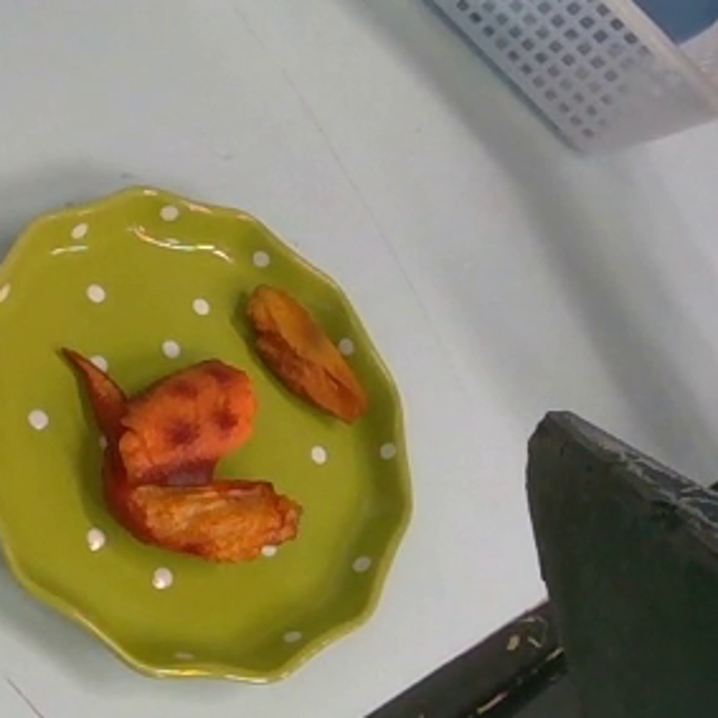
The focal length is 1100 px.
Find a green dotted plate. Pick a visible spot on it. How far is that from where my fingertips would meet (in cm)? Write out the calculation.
Where the fingertips would meet: at (206, 436), depth ~ 14.9 cm
Green dotted plate: at (59, 503), depth ~ 39.1 cm
Ahead = object depth - fingertip depth = 39.1 - 14.9 = 24.2 cm
Right of the fingertips ~ -5.5 cm
Down from the fingertips ~ 5.5 cm
Distance = sqrt(ahead**2 + right**2 + down**2) = sqrt(24.2**2 + (-5.5)**2 + 5.5**2) = 25.4 cm
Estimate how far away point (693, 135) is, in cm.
72.8
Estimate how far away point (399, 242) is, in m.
0.55
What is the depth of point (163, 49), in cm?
52.3
